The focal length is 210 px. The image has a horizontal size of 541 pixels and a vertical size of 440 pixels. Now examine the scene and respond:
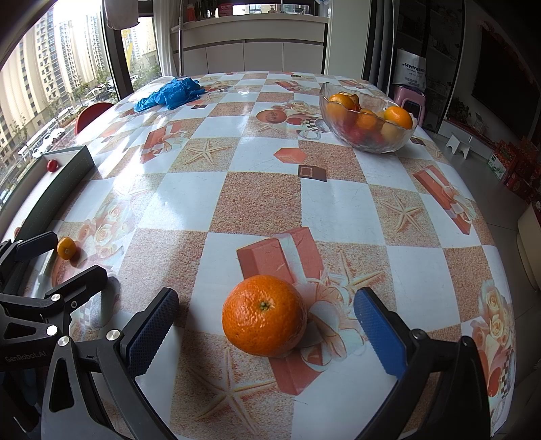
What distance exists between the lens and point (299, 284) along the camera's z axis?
11.8 cm

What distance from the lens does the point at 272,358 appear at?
9.3cm

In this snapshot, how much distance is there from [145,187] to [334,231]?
0.171 metres

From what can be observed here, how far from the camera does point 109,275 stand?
0.118 meters

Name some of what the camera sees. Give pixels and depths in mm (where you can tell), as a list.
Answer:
- small fruit (66, 248)
- large orange (264, 315): 78 mm

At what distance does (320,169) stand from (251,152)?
69 mm

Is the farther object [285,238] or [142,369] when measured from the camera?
[285,238]

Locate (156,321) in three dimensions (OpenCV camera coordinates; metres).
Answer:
(-0.050, 0.041, 0.079)

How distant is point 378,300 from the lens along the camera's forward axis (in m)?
0.087

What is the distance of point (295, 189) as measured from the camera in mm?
164

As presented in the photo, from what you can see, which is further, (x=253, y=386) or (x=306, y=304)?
(x=306, y=304)

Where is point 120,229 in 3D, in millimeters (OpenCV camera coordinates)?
(-121, -1, 143)

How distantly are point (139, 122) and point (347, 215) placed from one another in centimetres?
36.3

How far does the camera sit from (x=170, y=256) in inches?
5.05

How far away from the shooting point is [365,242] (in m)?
0.134

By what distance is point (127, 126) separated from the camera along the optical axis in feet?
0.927

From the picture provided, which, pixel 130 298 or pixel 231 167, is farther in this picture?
pixel 231 167

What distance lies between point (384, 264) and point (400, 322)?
63 millimetres
